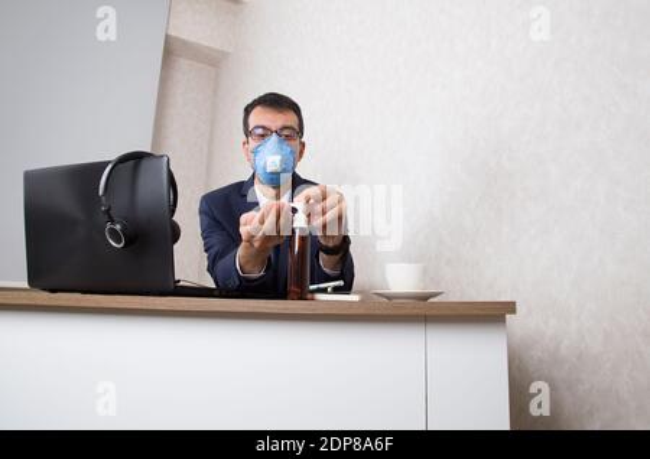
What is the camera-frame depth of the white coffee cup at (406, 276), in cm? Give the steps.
Opposite edges: (385, 276), (424, 276)
Physical size across the line of sight ~ 7.9 cm
Size in pixels = 424 - 385 = 39 px
Focal length ~ 430 px
Depth = focal length * physical size / size in pixels = 430 * 7.9 / 39 = 87.1 cm
